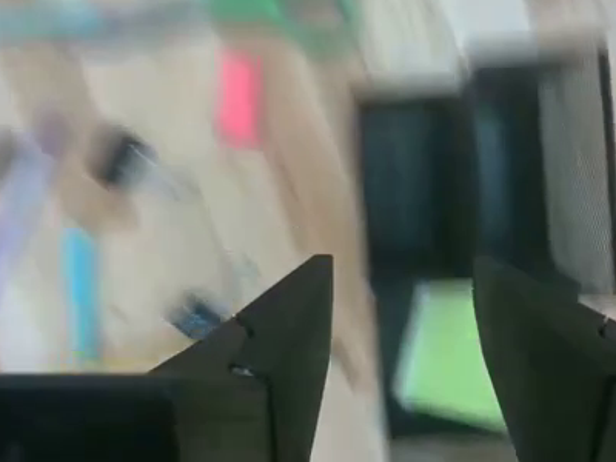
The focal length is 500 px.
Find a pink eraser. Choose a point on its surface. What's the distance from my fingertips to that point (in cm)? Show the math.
Where the fingertips would meet: at (405, 272), depth ≈ 10.9 cm
Pink eraser: at (241, 76), depth ≈ 30.1 cm
Ahead = object depth - fingertip depth = 30.1 - 10.9 = 19.2 cm
Right of the fingertips ≈ -8.1 cm
Down from the fingertips ≈ -8.6 cm
Total distance = sqrt(ahead^2 + right^2 + down^2) = sqrt(19.2^2 + (-8.1)^2 + (-8.6)^2) = 22.5 cm
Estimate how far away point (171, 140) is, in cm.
30.5
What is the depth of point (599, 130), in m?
0.199
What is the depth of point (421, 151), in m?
0.290
